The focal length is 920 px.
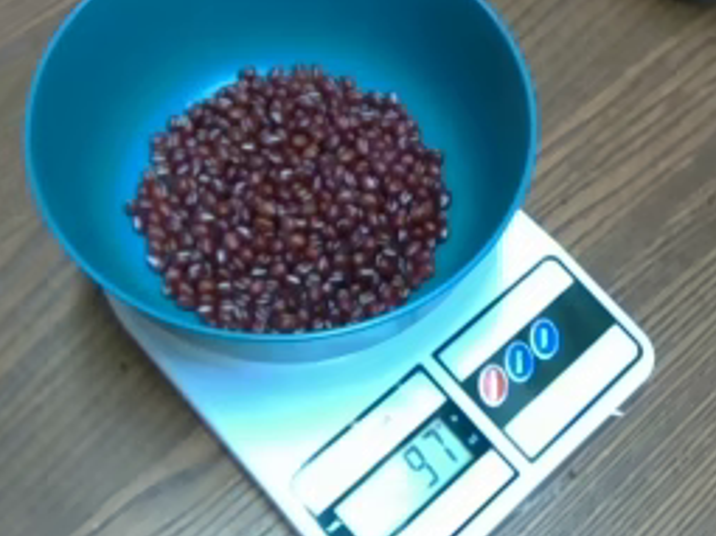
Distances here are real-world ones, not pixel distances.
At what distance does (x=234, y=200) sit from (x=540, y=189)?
0.144m

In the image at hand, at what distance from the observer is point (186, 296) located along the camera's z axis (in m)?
0.331

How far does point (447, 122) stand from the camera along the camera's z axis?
0.361m

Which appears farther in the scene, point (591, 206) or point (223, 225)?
point (591, 206)

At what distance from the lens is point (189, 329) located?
273 millimetres

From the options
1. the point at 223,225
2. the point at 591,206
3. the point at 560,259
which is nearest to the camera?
the point at 223,225

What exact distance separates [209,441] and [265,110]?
0.429 ft

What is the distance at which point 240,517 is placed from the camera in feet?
1.124

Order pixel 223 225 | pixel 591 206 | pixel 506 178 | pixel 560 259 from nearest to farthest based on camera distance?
pixel 506 178, pixel 223 225, pixel 560 259, pixel 591 206

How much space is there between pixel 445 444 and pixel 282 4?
0.183m

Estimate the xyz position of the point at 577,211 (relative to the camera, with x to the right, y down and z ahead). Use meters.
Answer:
(0.098, -0.025, 0.404)

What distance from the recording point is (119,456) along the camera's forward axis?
0.353 m

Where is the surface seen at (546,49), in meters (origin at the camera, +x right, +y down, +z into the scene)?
(0.093, -0.108, 0.446)

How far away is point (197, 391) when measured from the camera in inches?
13.49

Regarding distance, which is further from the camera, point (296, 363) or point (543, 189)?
point (543, 189)

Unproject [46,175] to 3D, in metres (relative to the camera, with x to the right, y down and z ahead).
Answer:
(-0.098, -0.029, 0.296)

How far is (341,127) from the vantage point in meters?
0.358

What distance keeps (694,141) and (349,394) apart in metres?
0.210

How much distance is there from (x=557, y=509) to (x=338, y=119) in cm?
17.3

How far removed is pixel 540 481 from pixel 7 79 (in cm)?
30.2

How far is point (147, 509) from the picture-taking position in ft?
1.130

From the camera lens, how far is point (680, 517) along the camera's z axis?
0.342 m

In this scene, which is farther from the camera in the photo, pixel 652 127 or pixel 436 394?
pixel 652 127
